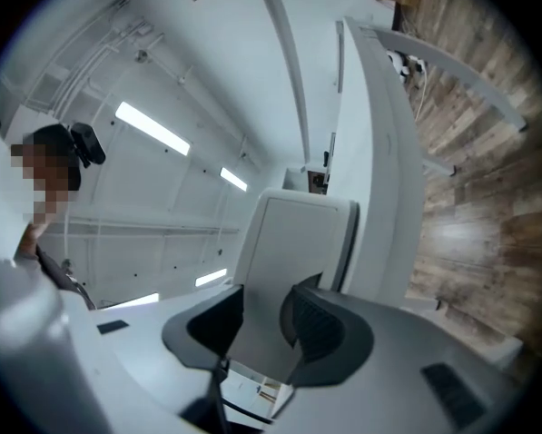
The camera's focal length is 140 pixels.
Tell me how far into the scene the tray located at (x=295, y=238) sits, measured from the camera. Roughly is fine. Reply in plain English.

The tray located at (x=295, y=238) is at a depth of 0.1 meters.

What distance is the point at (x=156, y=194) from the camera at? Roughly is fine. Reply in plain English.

The scene depth at the point at (x=156, y=194) is 2.1 meters.

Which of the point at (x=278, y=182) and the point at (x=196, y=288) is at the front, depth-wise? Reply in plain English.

Comparing the point at (x=278, y=182) and the point at (x=196, y=288), the smaller distance from the camera belongs to the point at (x=196, y=288).

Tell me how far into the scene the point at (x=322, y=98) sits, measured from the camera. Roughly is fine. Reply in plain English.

The point at (x=322, y=98) has a depth from the camera of 1.9 meters.

